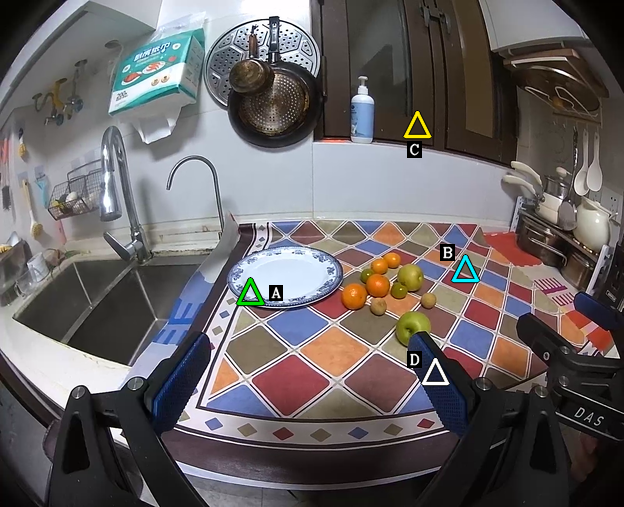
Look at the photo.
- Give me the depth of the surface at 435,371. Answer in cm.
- 7.7 cm.
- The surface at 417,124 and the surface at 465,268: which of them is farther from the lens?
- The surface at 417,124.
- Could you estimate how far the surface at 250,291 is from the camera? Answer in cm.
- 40.9 cm.
